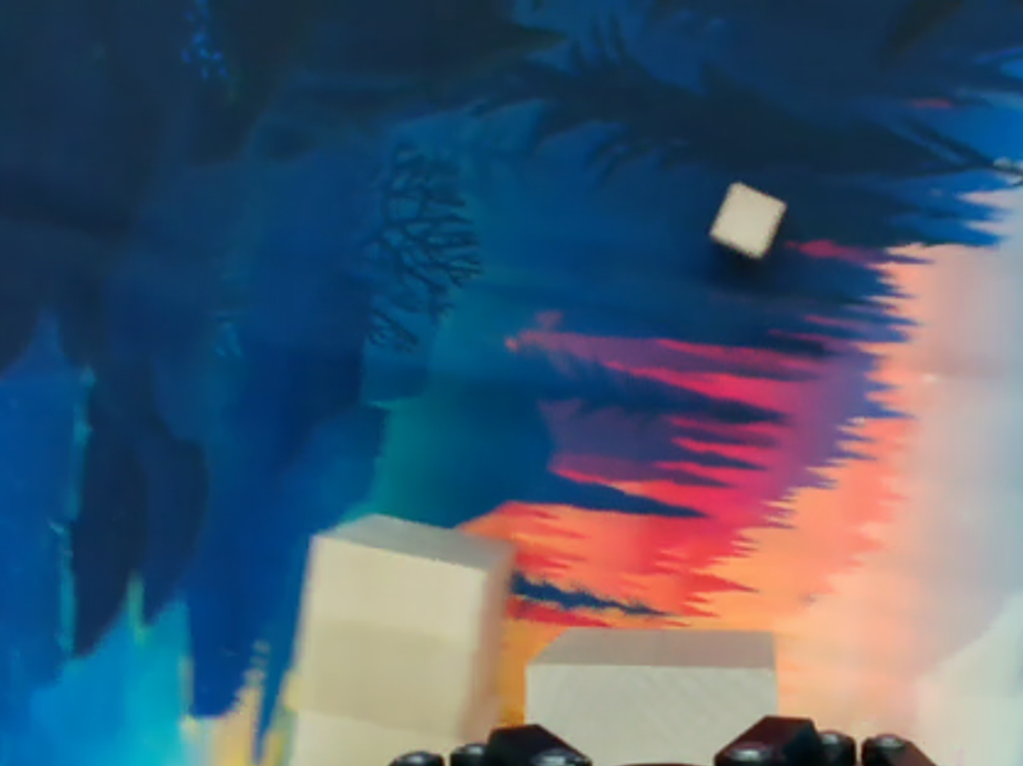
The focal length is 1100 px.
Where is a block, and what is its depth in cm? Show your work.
Location: (752, 211)
Edge pixels: (735, 250), (760, 192)
Size in pixels = sqrt((760 - 735)^2 + (250 - 192)^2) = 63 px
Actual size ≈ 2.3 cm
Depth = focal length * actual size / size in pixels = 1100 * 2.3 / 63 = 40.2 cm
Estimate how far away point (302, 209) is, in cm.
43.1
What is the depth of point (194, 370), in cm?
43.9
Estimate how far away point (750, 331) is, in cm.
42.7
